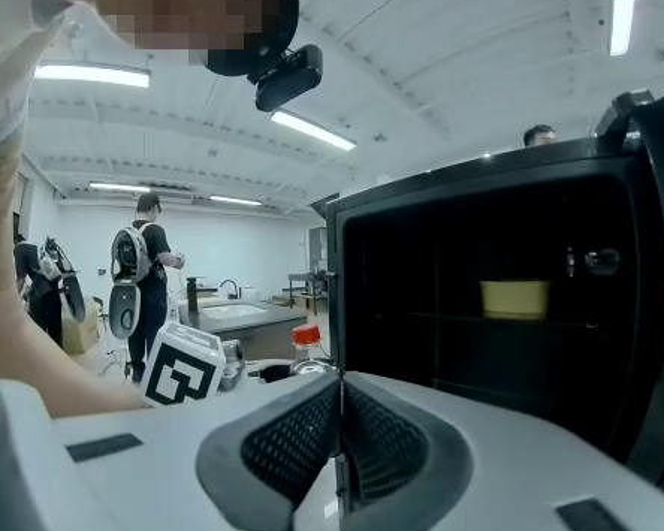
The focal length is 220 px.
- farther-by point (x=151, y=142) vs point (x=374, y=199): 2.71m
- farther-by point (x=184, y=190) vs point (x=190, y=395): 4.58m
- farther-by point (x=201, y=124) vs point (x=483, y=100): 0.59m
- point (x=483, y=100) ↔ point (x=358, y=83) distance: 1.67m
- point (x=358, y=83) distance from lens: 2.16m
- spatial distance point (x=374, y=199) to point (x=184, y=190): 5.96m
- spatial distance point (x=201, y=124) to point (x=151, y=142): 1.19m
